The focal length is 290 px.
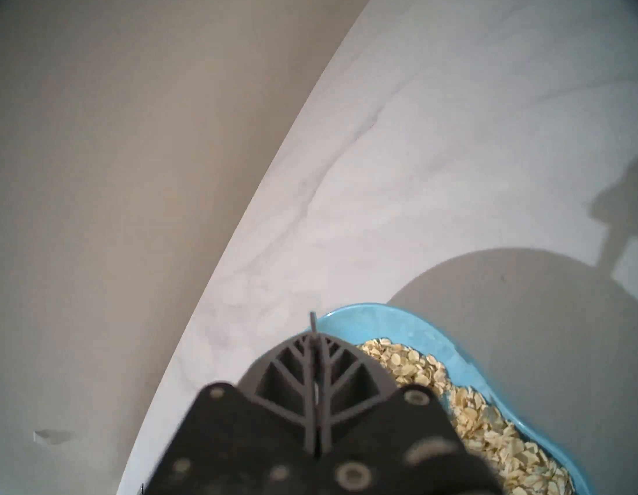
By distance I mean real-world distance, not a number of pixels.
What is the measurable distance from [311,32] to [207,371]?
87.1 cm

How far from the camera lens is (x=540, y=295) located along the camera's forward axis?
0.135 metres

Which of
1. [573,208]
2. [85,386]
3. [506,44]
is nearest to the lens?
[573,208]

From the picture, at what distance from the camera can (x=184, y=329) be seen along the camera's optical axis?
0.936 metres

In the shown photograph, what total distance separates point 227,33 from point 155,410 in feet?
3.527

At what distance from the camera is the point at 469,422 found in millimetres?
127

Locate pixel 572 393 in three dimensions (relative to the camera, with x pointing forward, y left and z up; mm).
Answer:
(103, -116, -66)

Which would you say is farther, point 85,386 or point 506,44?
point 85,386

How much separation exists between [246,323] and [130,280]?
1.956 ft

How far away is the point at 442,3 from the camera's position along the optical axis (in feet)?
1.115

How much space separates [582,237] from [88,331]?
1.165 m

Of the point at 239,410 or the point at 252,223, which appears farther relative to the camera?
the point at 252,223

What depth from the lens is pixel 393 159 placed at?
0.976 ft

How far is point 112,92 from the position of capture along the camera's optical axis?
24.32 inches

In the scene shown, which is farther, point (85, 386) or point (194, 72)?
point (85, 386)

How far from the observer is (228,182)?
810mm

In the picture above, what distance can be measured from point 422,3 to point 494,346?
509 millimetres

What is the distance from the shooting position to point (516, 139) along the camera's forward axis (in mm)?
183

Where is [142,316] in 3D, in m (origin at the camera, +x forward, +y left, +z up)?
(0.870, 0.576, -0.222)

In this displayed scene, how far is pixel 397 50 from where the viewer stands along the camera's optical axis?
393 mm

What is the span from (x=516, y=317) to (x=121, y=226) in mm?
906

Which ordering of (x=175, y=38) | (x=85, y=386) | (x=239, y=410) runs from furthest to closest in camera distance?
1. (x=85, y=386)
2. (x=175, y=38)
3. (x=239, y=410)

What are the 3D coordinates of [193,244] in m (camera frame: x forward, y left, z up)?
(0.842, 0.381, 0.010)
